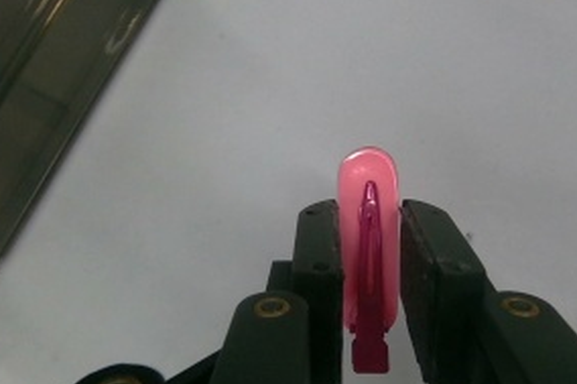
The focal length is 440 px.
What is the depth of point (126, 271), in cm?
16.1
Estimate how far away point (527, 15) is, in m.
0.153
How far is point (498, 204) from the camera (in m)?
0.146
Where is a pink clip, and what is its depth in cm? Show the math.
Pixel: (368, 214)
Edges: (365, 149), (377, 372)
Apparent size = √((377 − 365)² + (372 − 149)²) = 223 px
True size ≈ 4.7 cm
Depth = focal length × true size / apparent size = 440 × 4.7 / 223 = 9.3 cm
